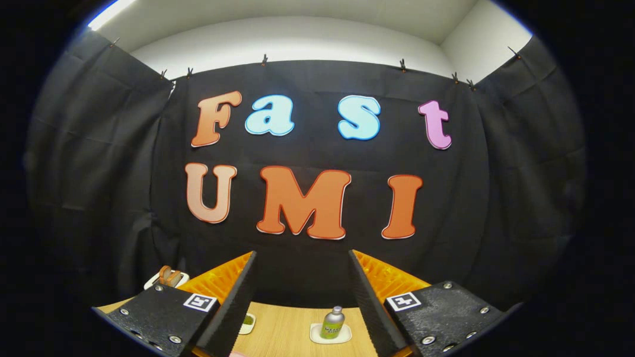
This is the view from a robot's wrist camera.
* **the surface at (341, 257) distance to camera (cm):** 70.8
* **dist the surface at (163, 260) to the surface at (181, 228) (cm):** 29.7
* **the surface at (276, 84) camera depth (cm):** 77.9
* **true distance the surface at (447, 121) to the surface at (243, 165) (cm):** 92.8
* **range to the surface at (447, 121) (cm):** 69.6
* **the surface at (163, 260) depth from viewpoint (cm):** 74.8
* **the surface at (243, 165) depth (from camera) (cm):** 76.3
